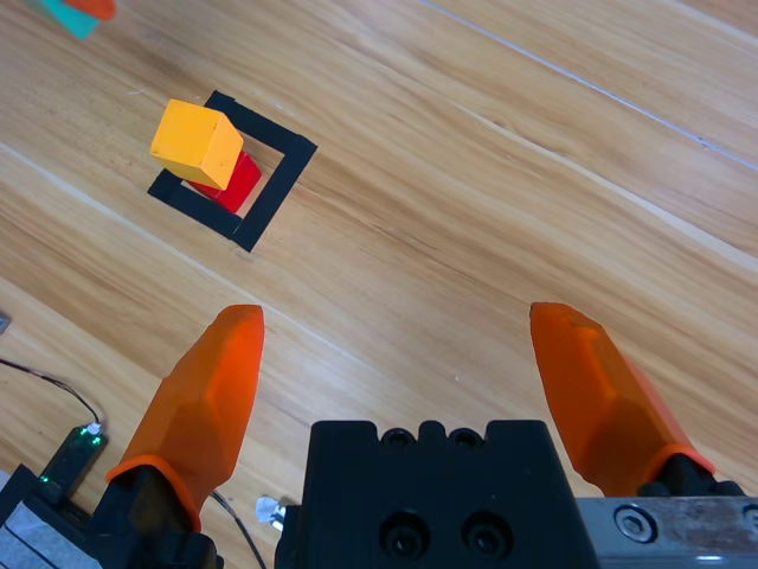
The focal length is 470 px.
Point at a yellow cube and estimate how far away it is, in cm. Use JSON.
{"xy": [194, 142], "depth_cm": 29.4}
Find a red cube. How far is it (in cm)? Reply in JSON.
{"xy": [237, 185], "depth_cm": 34.8}
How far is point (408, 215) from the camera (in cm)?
36.5
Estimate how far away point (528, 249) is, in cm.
35.7
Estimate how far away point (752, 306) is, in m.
0.344
